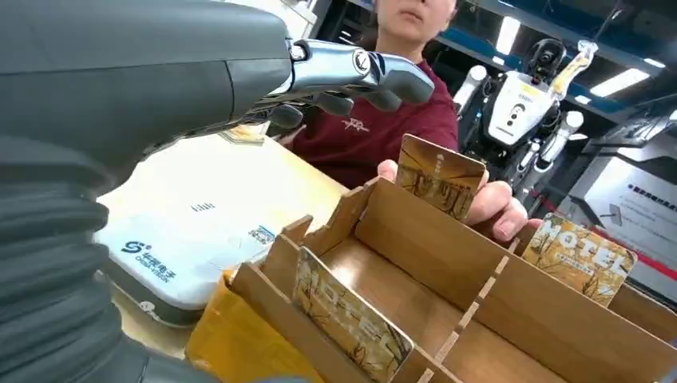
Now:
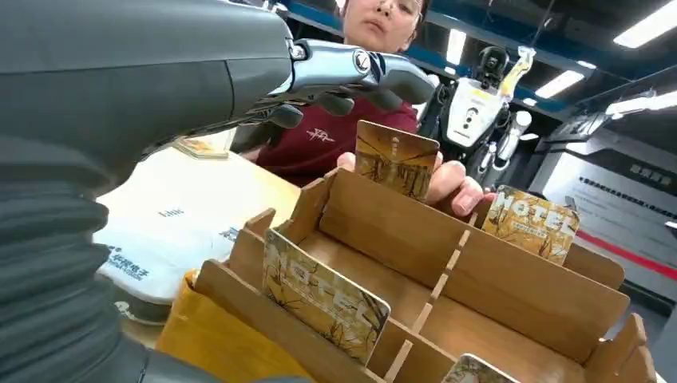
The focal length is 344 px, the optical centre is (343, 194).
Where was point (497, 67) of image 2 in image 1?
[552, 61]
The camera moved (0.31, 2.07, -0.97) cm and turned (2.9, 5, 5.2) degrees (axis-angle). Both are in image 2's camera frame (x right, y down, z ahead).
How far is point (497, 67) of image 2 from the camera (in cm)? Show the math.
Match in image 1: (552, 61)
Lens distortion: small
With the camera's turn undone = (552, 61) rotated by (-2.9, -5, -5.2) degrees = (498, 70)
Disparity in y = 70 - 67 = 3 px, too small to triangulate
Depth by eye ≈ 165.4 cm
